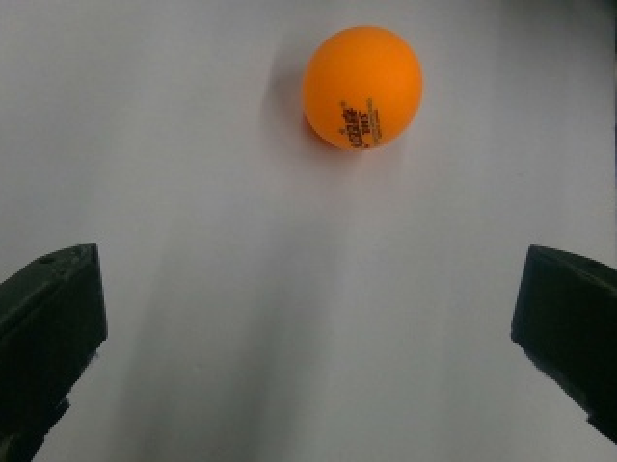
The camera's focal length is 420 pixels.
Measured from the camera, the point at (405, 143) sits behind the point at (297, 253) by 24 mm.
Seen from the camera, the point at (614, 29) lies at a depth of 228 mm.
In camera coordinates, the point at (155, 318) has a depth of 130 mm.
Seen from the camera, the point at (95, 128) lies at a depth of 135 mm.
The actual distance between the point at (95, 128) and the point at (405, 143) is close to 117 mm.
